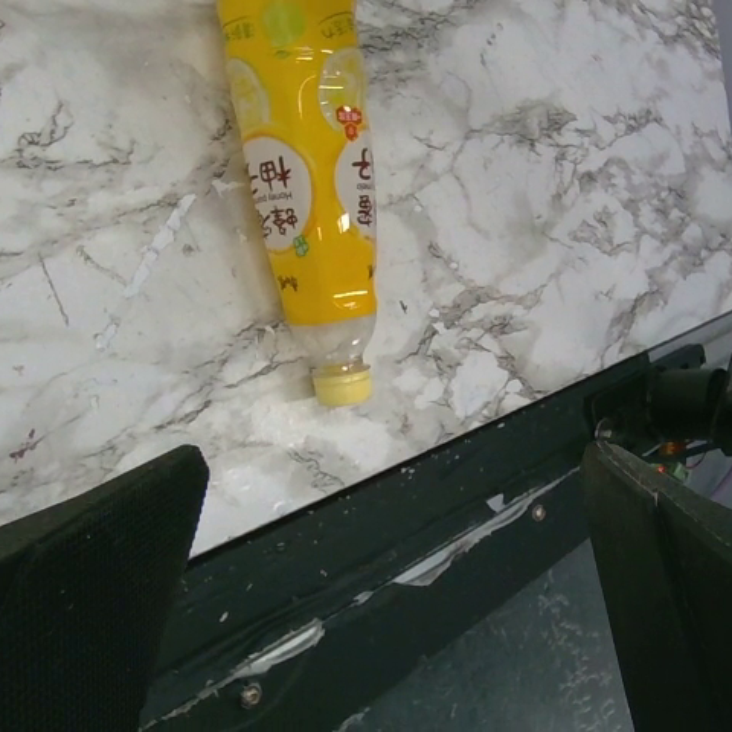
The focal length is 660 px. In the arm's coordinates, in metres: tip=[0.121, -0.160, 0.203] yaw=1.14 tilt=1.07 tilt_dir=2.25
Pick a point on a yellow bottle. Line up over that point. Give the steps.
Yellow bottle: pixel (295, 67)
Spot straight below the gripper: (127, 425)
Offset right in the picture ~ 0.052 m
Offset up in the picture ~ 0.162 m
Picture right, in the arm's axes = (cos(yaw), sin(yaw)) = (cos(1.14), sin(1.14)) = (0.418, 0.909)
Picture up, in the arm's axes = (-sin(yaw), cos(yaw)) = (-0.909, 0.418)
Move = offset right * picture right + offset up * picture up = 0.052 * (0.418, 0.909) + 0.162 * (-0.909, 0.418) = (-0.126, 0.115) m
Goal = tip + move = (0.121, -0.160) + (-0.126, 0.115) = (-0.005, -0.045) m
Distance to move = sqrt((-0.126)**2 + 0.115**2) = 0.171 m
Lined up already (within 0.02 m)? 0.171 >= 0.02, so no
